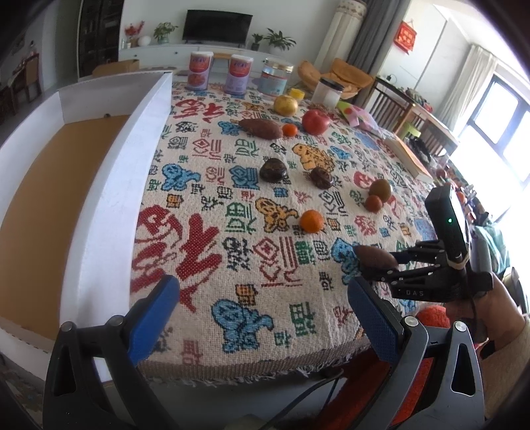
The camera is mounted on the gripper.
By the rule that equal-sized things look smaller with distance, which of two equal-sized objects at these positions would seem largest, the orange at (311, 221) or the red apple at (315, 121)?
The orange.
If y coordinates were measured upward from the bottom edge of the photo, which of the orange at (311, 221) or the brown sweet potato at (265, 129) would have the larger y?
The brown sweet potato.
At a constant speed, which of the yellow fruit at (286, 105) or the orange at (311, 221) would the camera reach later if heading straight for it?
The yellow fruit.
